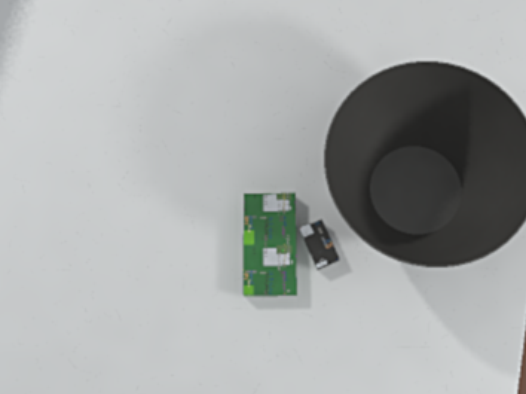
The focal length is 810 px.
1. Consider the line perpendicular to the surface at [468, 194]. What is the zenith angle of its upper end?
roughly 54 deg
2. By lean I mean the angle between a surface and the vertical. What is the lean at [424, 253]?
roughly 28 deg
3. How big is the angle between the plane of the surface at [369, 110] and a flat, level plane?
roughly 64 deg
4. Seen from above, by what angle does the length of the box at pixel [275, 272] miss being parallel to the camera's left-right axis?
roughly 90 deg
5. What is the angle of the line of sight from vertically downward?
roughly 15 deg
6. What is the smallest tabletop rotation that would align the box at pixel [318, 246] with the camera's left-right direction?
roughly 67 deg
